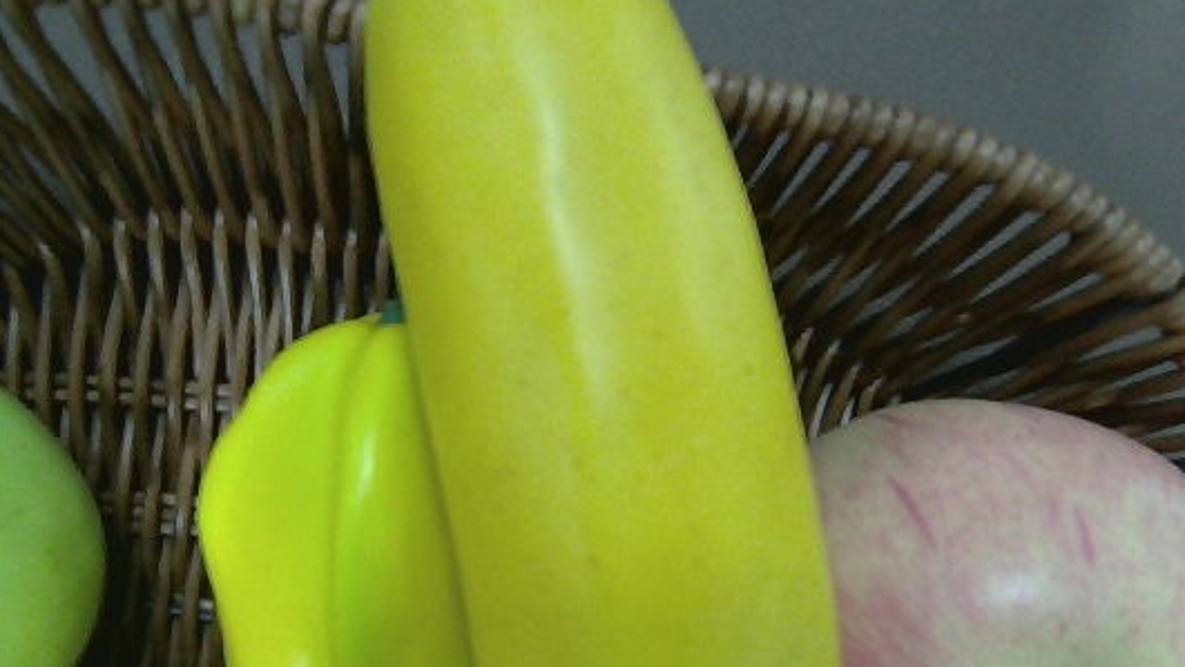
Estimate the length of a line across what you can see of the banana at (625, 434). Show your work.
True span ≈ 4.1 cm
Edge pixels: (432, 455), (796, 416)
Apparent span = √((796 - 432)² + (455 - 416)²) = 366 px
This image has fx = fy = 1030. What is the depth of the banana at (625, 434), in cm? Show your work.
Depth = focal length × true span / apparent span = 1030 × 4.1 / 366 = 11.5 cm
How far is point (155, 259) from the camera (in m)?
0.180
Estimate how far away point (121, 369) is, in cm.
18.8
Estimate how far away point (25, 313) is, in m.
0.183
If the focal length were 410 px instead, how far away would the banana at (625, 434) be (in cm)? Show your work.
Depth = focal length × true span / apparent span = 410 × 4.1 / 366 = 4.6 cm
